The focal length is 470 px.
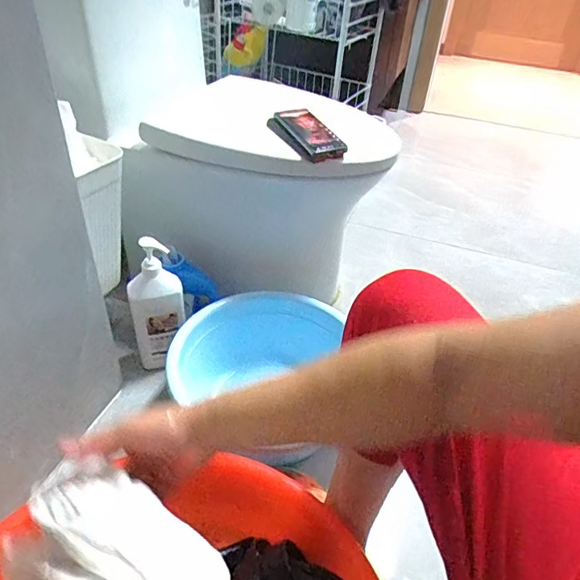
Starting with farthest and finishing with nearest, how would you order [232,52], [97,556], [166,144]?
[232,52]
[166,144]
[97,556]

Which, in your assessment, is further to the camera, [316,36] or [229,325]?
[316,36]

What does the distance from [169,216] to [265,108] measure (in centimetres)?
39.9

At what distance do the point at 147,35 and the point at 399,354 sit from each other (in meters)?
1.03

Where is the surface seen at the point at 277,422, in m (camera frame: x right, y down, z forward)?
(-0.010, 0.111, 0.396)

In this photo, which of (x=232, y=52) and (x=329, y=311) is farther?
(x=232, y=52)

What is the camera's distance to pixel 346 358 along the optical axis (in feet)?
1.25

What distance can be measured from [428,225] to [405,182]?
8.39 inches

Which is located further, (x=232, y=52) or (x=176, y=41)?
(x=232, y=52)

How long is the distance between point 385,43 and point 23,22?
4.789ft

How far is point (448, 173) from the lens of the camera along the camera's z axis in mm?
1848

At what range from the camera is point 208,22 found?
1.25 meters

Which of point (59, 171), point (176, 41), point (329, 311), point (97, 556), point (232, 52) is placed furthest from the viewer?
point (232, 52)

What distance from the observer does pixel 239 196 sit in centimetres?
92.9

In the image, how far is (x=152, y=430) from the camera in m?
0.41

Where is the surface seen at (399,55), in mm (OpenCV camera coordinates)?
(432, -922, 1851)

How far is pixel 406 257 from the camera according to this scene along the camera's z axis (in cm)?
151.0

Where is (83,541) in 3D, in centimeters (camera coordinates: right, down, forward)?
(-15.4, 18.7, 35.1)

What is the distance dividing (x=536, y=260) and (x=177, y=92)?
43.75 inches

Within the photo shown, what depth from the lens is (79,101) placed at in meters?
0.83

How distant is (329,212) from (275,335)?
285 millimetres

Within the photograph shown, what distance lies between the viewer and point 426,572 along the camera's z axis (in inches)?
26.52

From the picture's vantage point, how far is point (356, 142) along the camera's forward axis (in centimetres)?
121.5
